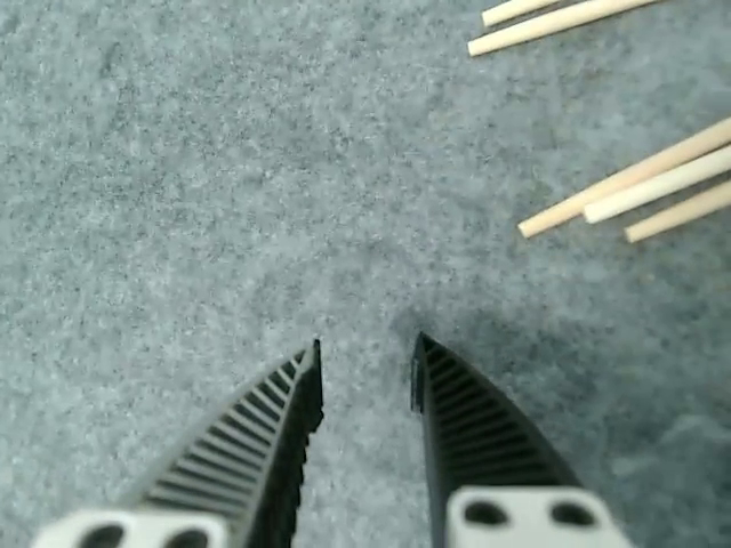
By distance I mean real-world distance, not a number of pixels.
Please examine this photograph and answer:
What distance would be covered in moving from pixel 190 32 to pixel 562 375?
178 millimetres

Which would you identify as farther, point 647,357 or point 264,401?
point 647,357

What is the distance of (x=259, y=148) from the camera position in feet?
0.578

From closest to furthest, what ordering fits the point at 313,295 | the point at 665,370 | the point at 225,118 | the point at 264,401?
the point at 264,401 → the point at 665,370 → the point at 313,295 → the point at 225,118

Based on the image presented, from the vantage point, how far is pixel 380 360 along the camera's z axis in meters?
0.148

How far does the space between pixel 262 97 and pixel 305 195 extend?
0.042m

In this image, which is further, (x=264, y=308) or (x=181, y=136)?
(x=181, y=136)

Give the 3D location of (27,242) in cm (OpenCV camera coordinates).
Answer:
(-13.0, -1.3, 20.1)

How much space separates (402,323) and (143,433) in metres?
0.093

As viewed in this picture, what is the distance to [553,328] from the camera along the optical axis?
0.136 m

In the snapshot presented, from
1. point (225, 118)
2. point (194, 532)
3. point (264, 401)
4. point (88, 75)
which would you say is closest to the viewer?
point (194, 532)

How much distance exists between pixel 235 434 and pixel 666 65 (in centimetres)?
14.4

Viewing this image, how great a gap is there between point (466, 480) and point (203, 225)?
12.8 cm

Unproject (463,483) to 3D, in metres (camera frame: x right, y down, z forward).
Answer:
(0.016, 0.033, 0.083)

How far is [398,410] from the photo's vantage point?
144 millimetres

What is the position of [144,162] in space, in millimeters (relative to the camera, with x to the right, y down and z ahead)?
(-81, -42, 191)

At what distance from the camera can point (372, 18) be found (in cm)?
17.3

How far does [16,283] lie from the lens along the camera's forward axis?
0.650 ft

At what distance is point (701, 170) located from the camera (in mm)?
130

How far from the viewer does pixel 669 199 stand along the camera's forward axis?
0.133 meters

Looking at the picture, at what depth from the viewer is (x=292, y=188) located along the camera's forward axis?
169 mm

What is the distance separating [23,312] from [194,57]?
11.5 centimetres

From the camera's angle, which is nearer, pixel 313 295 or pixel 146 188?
pixel 313 295
